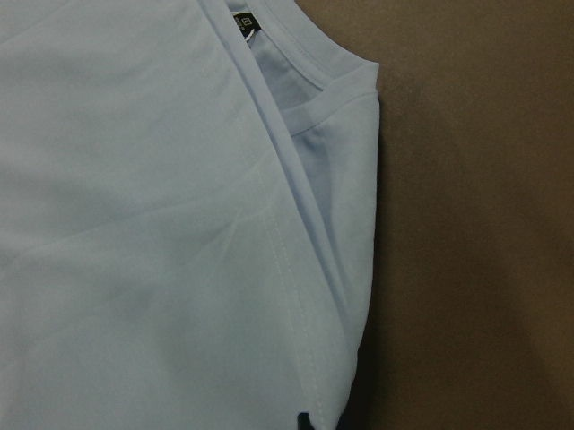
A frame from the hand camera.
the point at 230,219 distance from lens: 22.9 cm
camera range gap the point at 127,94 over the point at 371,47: 4.0 cm
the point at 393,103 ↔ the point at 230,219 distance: 10.8 cm
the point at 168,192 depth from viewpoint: 24.6 cm
